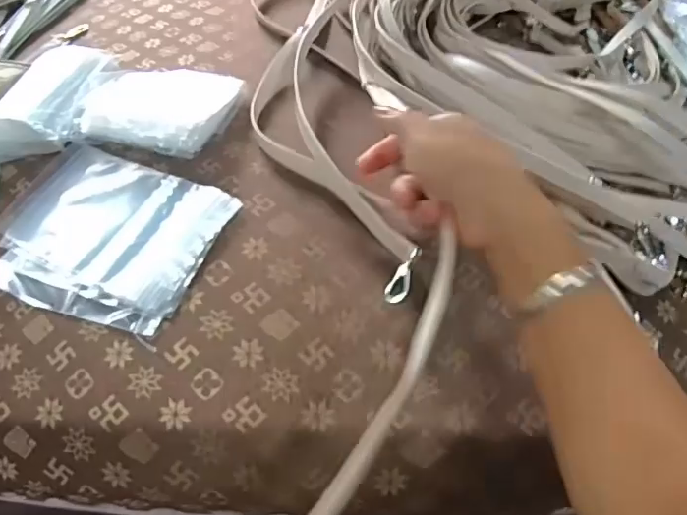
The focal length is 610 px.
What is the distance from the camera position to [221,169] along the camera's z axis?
521 mm

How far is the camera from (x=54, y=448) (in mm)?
370

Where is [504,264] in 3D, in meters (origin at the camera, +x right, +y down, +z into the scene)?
(0.087, 0.002, 0.322)

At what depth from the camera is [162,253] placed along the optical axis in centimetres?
45.1

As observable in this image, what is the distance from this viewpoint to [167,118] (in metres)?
0.520

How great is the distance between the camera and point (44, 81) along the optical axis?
57.3 cm

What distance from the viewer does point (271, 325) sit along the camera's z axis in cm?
41.9

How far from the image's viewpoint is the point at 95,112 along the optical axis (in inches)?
20.89

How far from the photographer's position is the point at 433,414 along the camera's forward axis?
377mm

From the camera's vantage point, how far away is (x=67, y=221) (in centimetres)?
48.4
